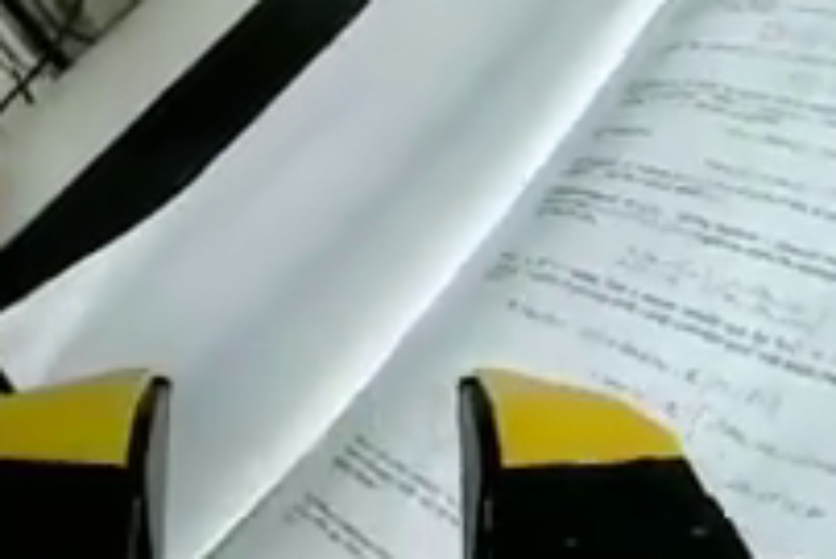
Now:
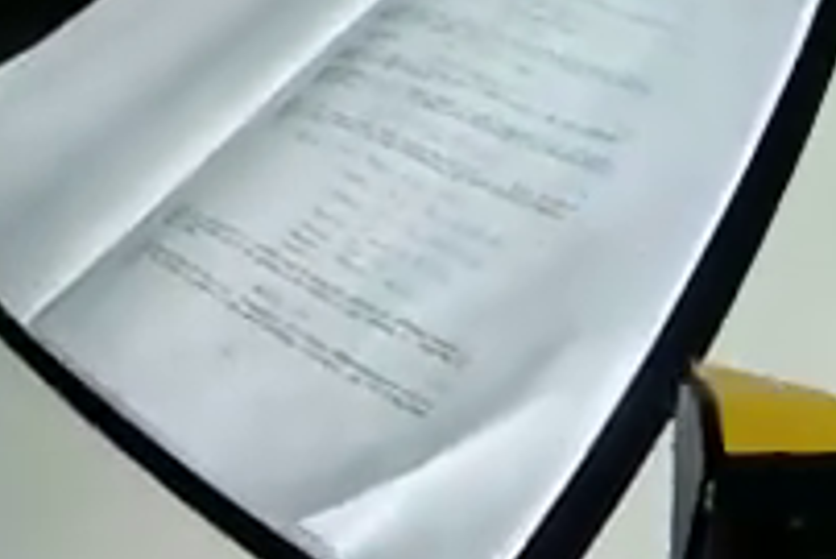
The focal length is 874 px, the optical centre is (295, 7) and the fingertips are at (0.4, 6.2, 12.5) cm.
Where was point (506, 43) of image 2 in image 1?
[809, 115]
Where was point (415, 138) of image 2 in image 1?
[706, 292]
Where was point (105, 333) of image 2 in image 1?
out of view
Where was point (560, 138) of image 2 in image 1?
out of view
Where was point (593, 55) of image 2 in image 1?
out of view
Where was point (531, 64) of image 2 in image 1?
out of view
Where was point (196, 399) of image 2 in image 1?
out of view
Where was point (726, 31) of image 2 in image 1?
out of view
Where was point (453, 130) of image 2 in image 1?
[759, 270]
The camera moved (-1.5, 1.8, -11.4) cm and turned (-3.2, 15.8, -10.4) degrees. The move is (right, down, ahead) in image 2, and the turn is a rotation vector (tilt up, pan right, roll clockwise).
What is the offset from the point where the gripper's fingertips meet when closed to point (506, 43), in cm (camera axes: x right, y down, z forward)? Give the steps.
In image 1: (809, 115)
Lens distortion: too large to triangulate
Estimated depth ≈ 34.6 cm
Right of the camera ≈ 8.5 cm
Down from the camera ≈ 1.5 cm
From the fingertips = (right, down, depth) − fingertips = (8.5, 1.5, 34.6) − (0.4, 6.2, 12.5) = (8.1, -4.7, 22.1) cm
Is that point where the fingertips would close? no
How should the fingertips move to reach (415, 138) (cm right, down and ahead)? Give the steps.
In image 1: (706, 292)
Lens distortion: too large to triangulate
Estimated depth ≈ 31.5 cm
Right of the camera = (x − centre x) × depth / focal length = (415 − 295) × 31.5 / 874 = 4.3 cm
Down from the camera = (y − centre y) × depth / focal length = (138 − 7) × 31.5 / 874 = 4.7 cm
From the fingertips = (right, down, depth) − fingertips = (4.3, 4.7, 31.5) − (0.4, 6.2, 12.5) = (3.9, -1.5, 19.0) cm
Is that point where the fingertips would close? no
